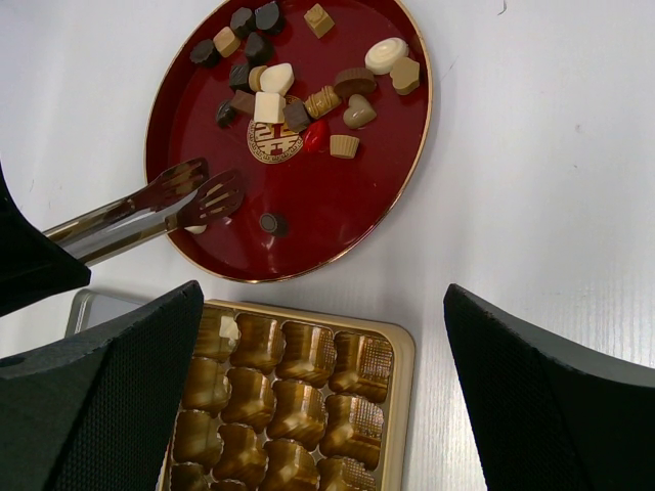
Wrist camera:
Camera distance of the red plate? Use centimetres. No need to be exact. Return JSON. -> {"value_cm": 35}
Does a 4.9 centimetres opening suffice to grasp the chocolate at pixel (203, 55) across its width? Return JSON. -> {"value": true}
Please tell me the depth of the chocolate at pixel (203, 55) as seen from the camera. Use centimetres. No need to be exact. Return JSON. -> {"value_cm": 42}
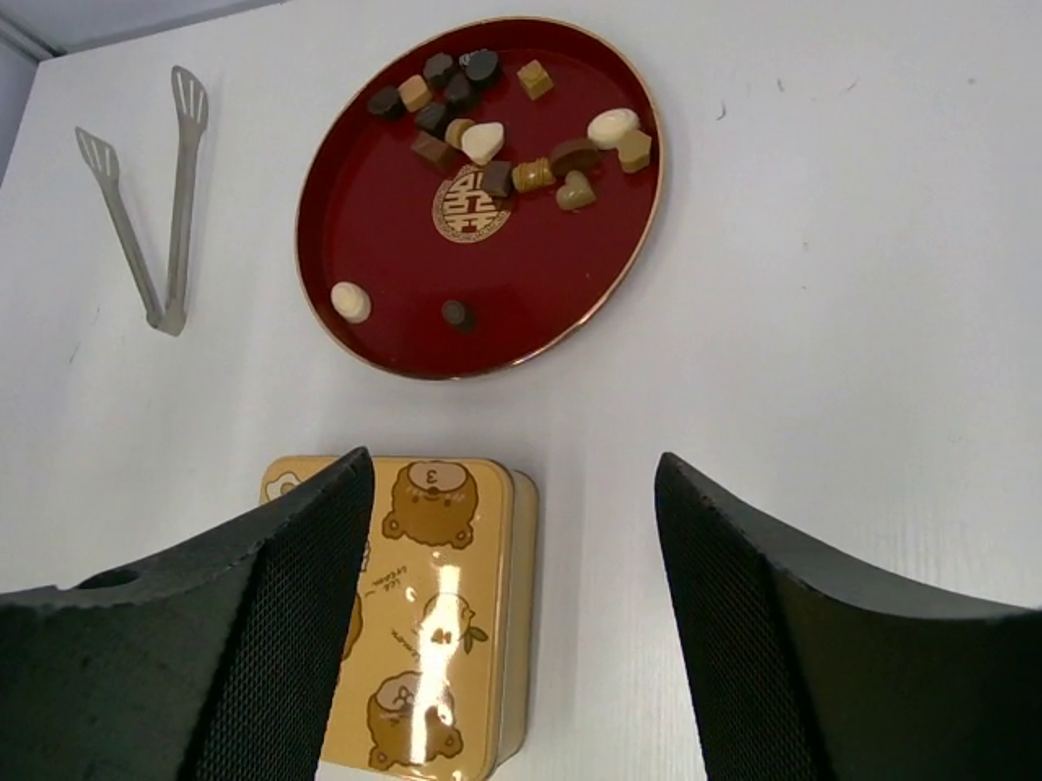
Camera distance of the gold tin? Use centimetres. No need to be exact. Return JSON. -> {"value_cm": 36}
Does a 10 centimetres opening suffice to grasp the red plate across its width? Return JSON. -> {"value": false}
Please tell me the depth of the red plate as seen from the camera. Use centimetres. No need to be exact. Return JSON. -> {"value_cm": 47}
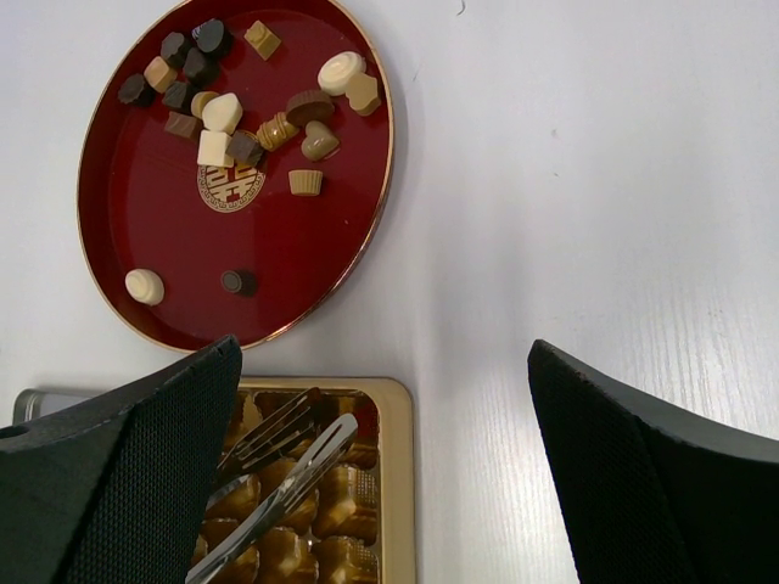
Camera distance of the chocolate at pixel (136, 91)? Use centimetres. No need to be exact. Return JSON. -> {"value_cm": 42}
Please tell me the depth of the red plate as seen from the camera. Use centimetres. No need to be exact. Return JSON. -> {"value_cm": 42}
